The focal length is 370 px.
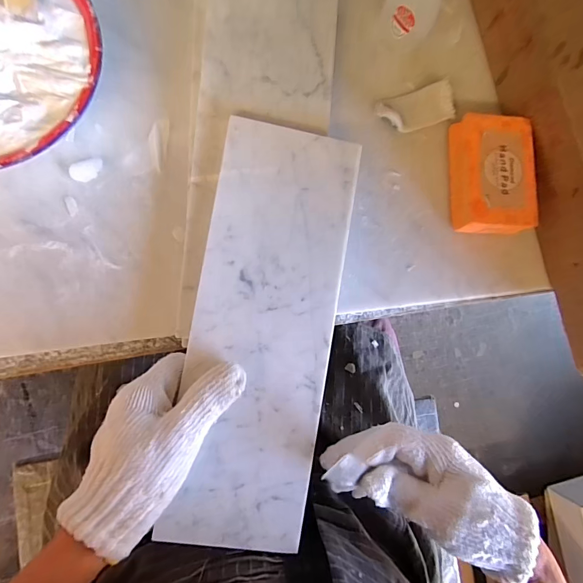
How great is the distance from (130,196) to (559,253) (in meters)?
0.358

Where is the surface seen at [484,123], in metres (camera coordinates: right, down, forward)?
(0.159, -0.138, 0.306)

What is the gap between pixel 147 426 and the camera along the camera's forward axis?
0.754ft

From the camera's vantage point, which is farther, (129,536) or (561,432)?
(561,432)

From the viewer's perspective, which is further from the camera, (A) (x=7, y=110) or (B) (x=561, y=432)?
(B) (x=561, y=432)

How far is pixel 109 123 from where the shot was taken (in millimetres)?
295

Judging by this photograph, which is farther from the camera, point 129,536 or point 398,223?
point 398,223

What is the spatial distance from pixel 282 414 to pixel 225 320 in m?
0.079

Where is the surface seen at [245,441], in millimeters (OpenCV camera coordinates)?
(-32, 106, 264)

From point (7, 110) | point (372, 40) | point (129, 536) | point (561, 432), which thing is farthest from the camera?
point (561, 432)

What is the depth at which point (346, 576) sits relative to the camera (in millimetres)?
259

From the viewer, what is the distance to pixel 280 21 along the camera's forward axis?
30.1 cm

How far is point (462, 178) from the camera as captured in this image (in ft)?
1.023

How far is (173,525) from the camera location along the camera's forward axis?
25.4cm

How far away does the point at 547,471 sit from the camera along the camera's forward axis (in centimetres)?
108.3

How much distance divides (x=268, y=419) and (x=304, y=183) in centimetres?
17.6

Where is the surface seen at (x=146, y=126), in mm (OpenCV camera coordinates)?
(-116, -132, 299)

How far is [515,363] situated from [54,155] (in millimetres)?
1223

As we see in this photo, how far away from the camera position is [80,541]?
202 mm

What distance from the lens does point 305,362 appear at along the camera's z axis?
273mm

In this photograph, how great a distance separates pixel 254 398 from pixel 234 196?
14.8 centimetres

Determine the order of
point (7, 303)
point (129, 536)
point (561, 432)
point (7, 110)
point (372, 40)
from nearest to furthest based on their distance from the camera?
point (129, 536) → point (7, 110) → point (7, 303) → point (372, 40) → point (561, 432)

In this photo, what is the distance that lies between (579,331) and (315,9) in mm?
348
